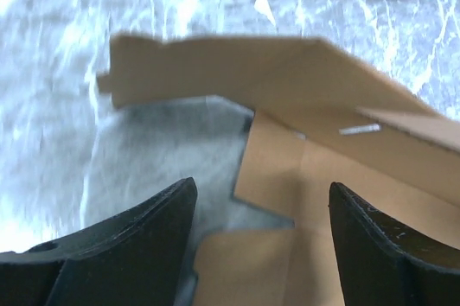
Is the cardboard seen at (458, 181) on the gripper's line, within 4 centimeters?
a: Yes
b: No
b: No
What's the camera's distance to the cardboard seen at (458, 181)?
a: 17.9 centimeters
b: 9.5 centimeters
a: 17.9 centimeters
